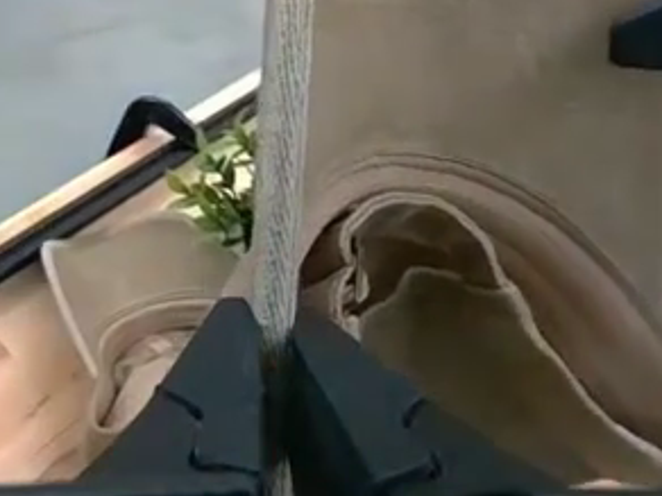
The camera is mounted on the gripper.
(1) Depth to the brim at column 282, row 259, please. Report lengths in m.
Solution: approx. 0.101 m
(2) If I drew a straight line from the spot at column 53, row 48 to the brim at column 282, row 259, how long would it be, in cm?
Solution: approx. 192.5 cm
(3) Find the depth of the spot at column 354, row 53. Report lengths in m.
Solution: approx. 0.164 m
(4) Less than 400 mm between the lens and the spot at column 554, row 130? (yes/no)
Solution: yes
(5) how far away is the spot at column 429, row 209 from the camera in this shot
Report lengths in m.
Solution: approx. 0.170 m
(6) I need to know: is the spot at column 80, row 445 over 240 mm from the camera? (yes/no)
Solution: yes
